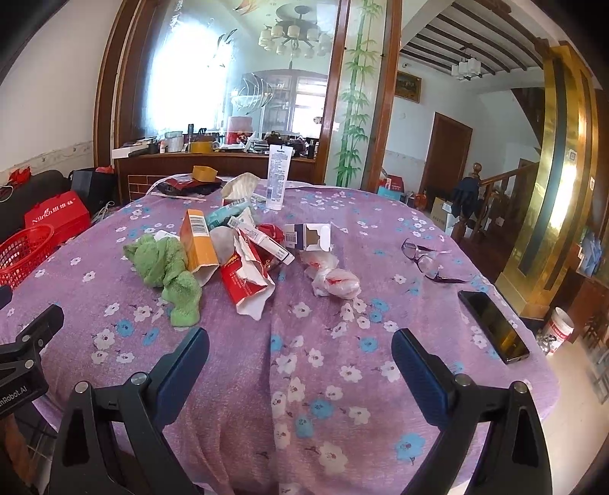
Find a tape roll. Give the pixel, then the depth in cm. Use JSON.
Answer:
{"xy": [204, 173], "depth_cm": 59.6}

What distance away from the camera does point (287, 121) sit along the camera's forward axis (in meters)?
1.03

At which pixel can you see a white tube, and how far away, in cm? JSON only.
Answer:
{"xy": [279, 179], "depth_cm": 53.5}

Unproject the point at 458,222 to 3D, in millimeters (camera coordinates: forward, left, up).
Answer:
(2574, -2107, 553)

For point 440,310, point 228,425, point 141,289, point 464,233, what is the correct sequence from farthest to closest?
1. point 464,233
2. point 440,310
3. point 141,289
4. point 228,425

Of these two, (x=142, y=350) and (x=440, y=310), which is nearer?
(x=142, y=350)

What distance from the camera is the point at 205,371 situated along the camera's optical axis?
0.18 m

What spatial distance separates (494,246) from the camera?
226.3 centimetres

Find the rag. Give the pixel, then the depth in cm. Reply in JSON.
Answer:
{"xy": [168, 267], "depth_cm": 23.7}

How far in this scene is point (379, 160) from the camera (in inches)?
37.13

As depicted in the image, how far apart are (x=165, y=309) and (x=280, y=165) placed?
42.1cm

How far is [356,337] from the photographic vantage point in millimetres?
237

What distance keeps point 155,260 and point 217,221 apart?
11.9 cm

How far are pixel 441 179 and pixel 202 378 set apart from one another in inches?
199.60

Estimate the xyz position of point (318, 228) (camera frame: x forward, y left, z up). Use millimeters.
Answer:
(294, -23, 44)

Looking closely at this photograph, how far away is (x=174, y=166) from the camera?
96.7 cm

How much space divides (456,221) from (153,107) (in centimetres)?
361.0

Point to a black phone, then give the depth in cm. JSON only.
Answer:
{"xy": [493, 328], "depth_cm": 25.5}

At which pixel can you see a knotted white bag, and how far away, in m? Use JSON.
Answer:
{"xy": [335, 282], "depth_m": 0.264}

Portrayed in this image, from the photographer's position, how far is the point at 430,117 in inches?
129.93

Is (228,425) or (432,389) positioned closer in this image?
(432,389)

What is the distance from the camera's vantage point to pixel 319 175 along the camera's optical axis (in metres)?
1.01
